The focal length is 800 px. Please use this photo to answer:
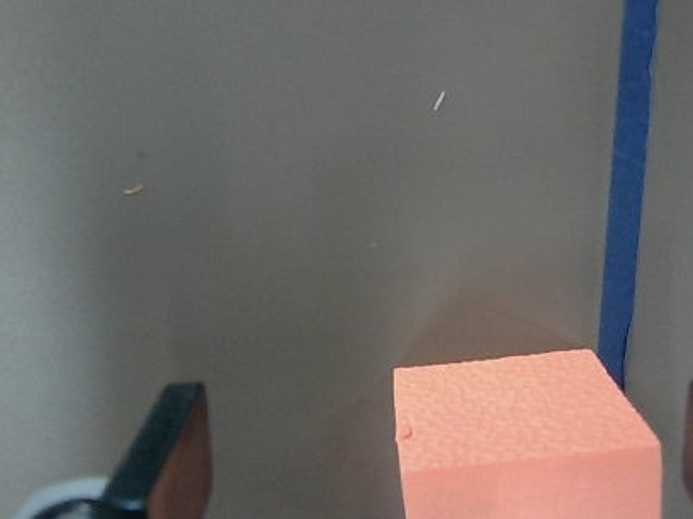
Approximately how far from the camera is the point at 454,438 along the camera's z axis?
0.195m

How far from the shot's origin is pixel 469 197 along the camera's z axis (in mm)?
224

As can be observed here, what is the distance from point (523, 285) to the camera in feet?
0.755

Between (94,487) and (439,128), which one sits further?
(94,487)

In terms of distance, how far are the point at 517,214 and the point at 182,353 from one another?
10.5cm

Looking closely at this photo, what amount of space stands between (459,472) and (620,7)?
13.0cm

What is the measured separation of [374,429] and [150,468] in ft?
0.425

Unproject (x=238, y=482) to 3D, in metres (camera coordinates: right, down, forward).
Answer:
(-0.032, 0.067, 0.247)

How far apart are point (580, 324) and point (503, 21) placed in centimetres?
9.1

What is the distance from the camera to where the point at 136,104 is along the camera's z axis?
220 millimetres

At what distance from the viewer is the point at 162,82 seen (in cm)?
21.8

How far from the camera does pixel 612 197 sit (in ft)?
0.733

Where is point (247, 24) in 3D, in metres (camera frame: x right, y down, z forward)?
(-0.027, -0.064, 0.214)

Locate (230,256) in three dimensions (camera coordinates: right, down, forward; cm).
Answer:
(-3.3, -0.1, 23.0)

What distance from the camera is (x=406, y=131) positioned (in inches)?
8.65

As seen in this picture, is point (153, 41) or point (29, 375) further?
point (29, 375)

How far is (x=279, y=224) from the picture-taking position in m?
0.227

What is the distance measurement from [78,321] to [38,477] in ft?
0.168

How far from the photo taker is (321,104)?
218 mm

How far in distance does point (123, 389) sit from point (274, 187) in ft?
0.248

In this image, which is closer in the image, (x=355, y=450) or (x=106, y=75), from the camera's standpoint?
(x=106, y=75)
